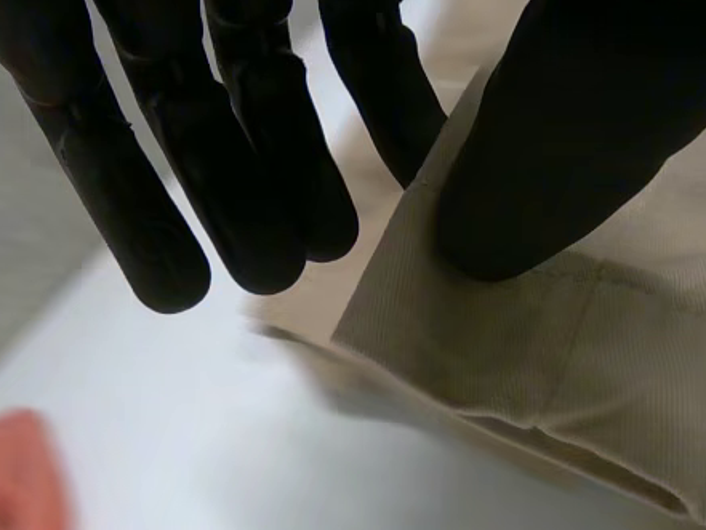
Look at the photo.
**I need to know which of the point at (237,508) and the point at (125,429) is farther from the camera.
A: the point at (237,508)
B: the point at (125,429)**
B

**Compute the depth of the point at (42,418) in camera coordinates.
A: 18.0 inches
B: 29.6 inches**
A

**From where this photo was taken, how far away is the point at (162,466)?
A: 27.7 inches
B: 13.1 inches**
B

**What's the camera's distance to the point at (80,410)?
A: 8.7 inches
B: 17.2 inches
C: 24.1 inches
D: 12.2 inches**
B

**Estimate the distance that separates the point at (237,508) and the point at (144,321).
A: 9.5 inches
B: 2.8 inches
C: 5.2 inches
D: 1.5 inches**
A

**camera to the point at (415,522) distance pls
A: 9.1 inches
B: 13.3 inches**
A

